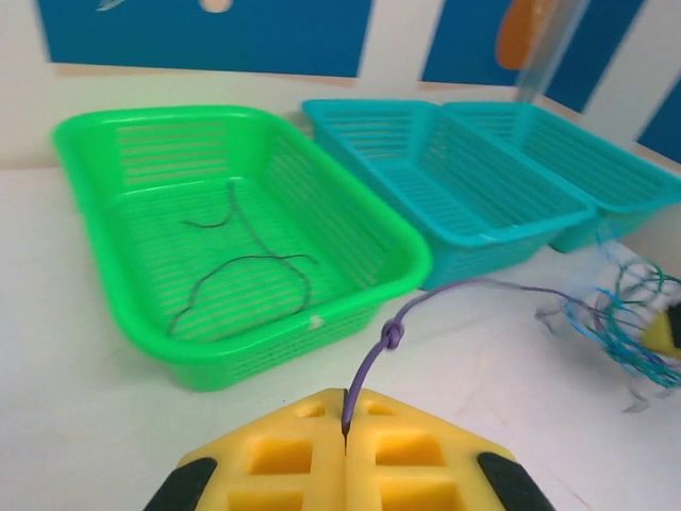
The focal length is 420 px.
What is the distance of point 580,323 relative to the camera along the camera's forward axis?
495 mm

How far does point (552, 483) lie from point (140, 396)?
33.3cm

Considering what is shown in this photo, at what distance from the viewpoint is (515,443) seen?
0.35 meters

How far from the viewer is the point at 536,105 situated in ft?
2.79

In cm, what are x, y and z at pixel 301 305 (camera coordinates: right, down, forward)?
(-4.0, 5.0, 42.3)

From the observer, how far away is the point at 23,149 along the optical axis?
1.690ft

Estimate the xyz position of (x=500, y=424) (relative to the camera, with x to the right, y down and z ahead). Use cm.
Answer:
(14.1, 14.9, 36.6)

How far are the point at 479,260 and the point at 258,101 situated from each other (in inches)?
15.42

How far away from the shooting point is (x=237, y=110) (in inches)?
21.59

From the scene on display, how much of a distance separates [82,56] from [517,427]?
0.61 meters

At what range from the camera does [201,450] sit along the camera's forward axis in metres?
0.07

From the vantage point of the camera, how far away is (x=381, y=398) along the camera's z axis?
85 mm

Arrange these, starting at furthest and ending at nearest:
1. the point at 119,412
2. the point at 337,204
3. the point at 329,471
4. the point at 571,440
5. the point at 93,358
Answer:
1. the point at 337,204
2. the point at 571,440
3. the point at 93,358
4. the point at 119,412
5. the point at 329,471

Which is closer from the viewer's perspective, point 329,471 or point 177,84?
point 329,471

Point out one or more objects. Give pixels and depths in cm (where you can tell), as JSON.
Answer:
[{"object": "purple strand", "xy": [457, 284]}, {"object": "green basket", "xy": [96, 138], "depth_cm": 45.6}]

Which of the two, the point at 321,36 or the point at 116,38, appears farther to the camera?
the point at 321,36

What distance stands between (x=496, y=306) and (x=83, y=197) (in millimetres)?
435

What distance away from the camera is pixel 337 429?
2.85 inches
